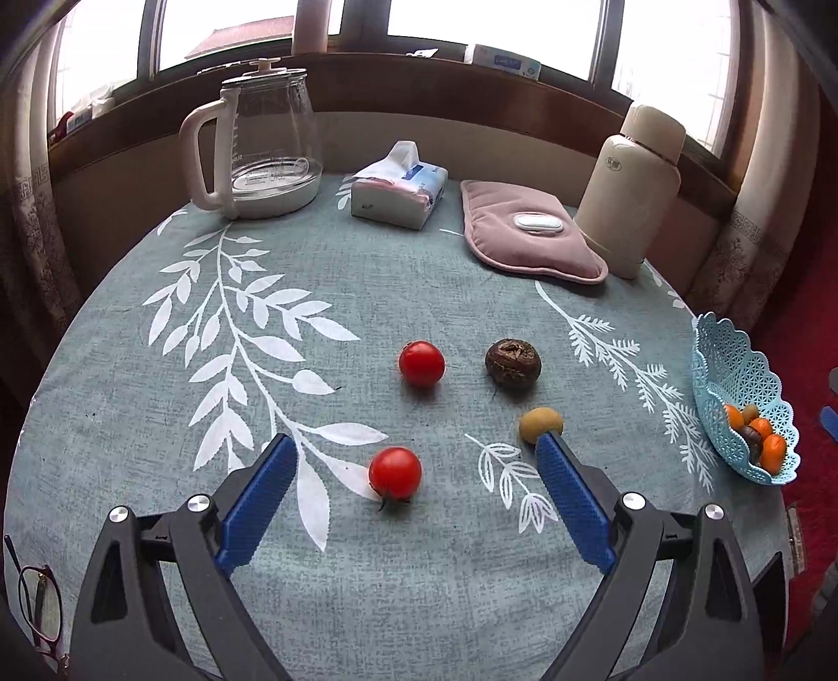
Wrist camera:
> A list of the two items meant to run from left to right was accidentally written right to left. Which item heads that mistaken list, the small tan round fruit located at (542, 419) or the tissue pack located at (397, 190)?
The small tan round fruit
> Which would survive longer if the image were gradually cropped from the left: the small tan round fruit located at (542, 419) or the tissue pack?
The small tan round fruit
> If your eyes travel up the frame, which of the tissue pack or the dark wrinkled fruit located at (513, 362) is the final one they meet?
The tissue pack
